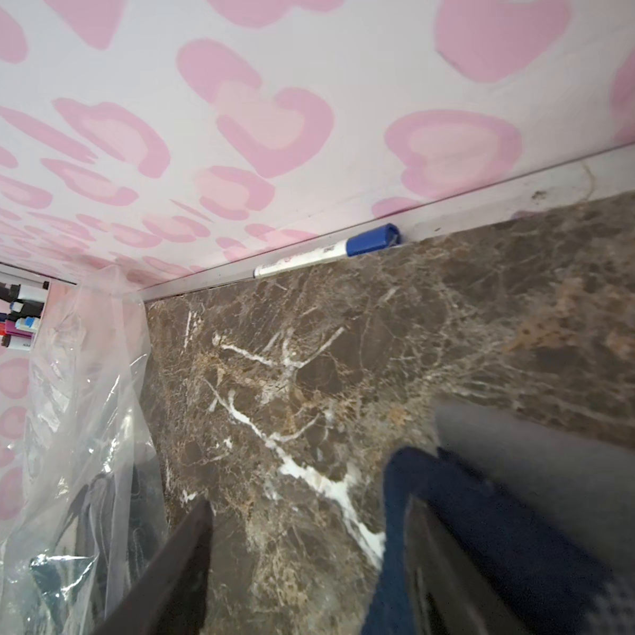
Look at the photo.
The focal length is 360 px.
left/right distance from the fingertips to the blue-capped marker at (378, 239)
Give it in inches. 1.6 right
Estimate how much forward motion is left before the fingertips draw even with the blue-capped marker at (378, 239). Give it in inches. 5.5
